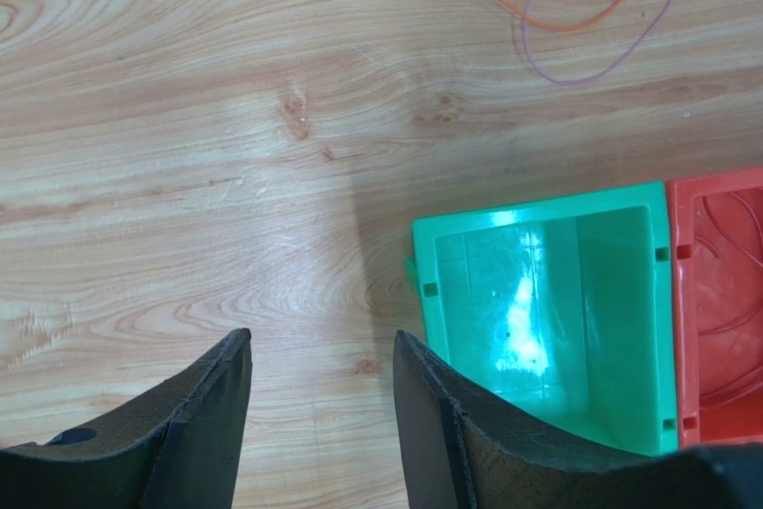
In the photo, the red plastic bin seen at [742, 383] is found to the right of the gripper.
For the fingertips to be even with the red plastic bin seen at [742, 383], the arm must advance 7.7 centimeters.
